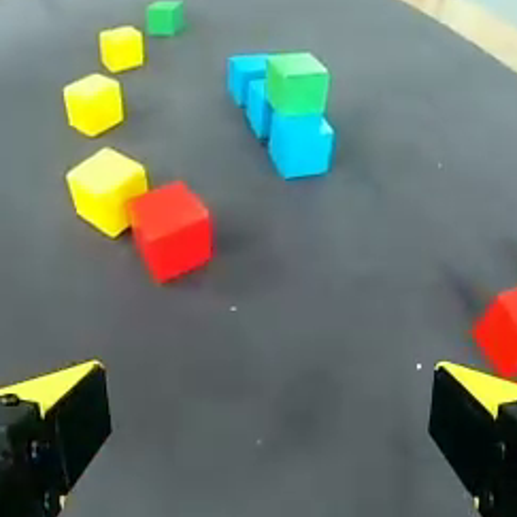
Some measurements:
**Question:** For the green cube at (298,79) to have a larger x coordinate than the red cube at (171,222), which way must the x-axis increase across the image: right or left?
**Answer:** right

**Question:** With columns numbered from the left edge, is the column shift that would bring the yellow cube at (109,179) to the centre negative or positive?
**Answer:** positive

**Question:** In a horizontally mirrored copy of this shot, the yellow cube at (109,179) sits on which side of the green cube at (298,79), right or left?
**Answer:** right

